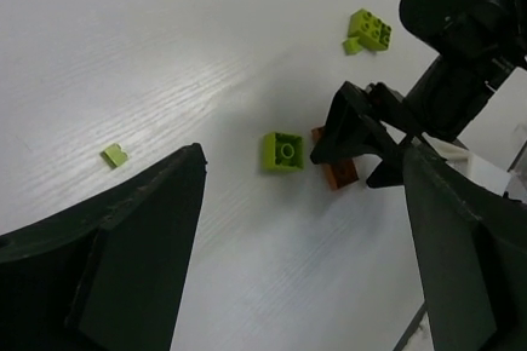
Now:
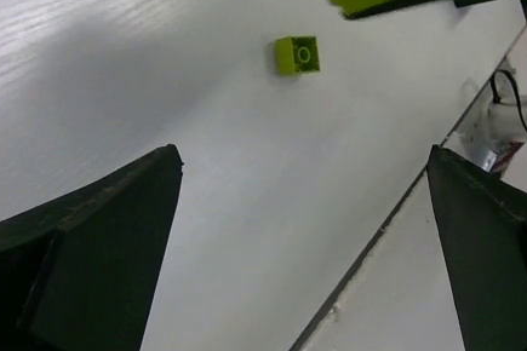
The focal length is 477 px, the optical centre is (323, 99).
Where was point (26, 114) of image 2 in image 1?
hidden
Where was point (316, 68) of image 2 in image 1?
hidden
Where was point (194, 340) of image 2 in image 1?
[306, 344]
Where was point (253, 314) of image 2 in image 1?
[351, 326]
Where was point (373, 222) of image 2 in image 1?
hidden
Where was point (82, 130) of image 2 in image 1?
[216, 174]
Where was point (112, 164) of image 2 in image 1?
[237, 199]
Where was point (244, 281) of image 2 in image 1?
[341, 297]
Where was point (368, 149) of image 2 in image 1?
hidden
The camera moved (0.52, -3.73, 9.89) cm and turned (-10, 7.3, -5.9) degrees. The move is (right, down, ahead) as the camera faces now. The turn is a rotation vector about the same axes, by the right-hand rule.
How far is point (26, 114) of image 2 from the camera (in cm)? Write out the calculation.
Match in image 1: hidden, so can't triangulate
Depth ~ 26.9 cm
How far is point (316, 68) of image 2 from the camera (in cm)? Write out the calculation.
Match in image 1: hidden, so can't triangulate
Depth ~ 41.4 cm
